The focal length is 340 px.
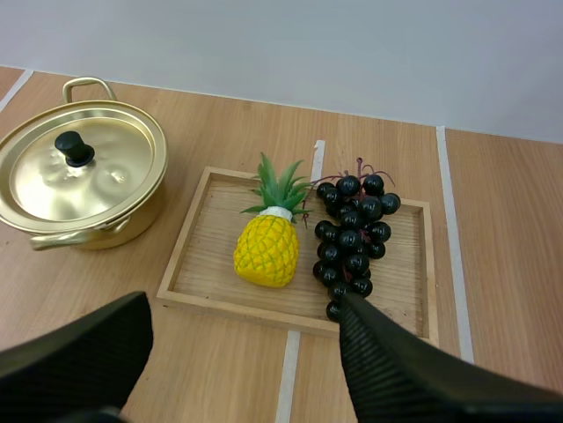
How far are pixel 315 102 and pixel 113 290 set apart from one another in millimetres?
349

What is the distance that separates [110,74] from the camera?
500mm

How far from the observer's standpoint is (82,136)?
35.4 cm

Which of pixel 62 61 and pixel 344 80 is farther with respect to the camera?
pixel 62 61

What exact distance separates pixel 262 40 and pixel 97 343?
414 millimetres

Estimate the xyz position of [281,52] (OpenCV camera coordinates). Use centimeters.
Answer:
(-0.5, -20.4, 42.6)

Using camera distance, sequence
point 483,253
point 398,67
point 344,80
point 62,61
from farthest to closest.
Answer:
point 62,61, point 344,80, point 398,67, point 483,253

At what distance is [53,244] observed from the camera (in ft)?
0.889

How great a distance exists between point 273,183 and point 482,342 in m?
0.258

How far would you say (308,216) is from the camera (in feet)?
1.223

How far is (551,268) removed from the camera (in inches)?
14.66

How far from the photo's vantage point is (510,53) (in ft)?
1.253

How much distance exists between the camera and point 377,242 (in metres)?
0.337

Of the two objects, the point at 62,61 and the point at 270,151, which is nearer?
the point at 270,151

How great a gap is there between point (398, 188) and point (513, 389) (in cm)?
38.5

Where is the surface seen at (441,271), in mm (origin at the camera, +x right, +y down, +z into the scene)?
(168, 62, 367)

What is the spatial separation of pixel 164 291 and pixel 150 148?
14.7 cm

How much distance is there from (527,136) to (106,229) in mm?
539

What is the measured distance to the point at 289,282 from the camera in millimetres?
347

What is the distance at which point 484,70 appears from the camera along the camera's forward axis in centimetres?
40.4

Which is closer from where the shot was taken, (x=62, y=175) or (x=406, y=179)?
(x=62, y=175)

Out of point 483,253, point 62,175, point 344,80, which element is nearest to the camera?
point 62,175

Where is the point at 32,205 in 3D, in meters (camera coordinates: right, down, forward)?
(-0.233, -0.008, 0.310)
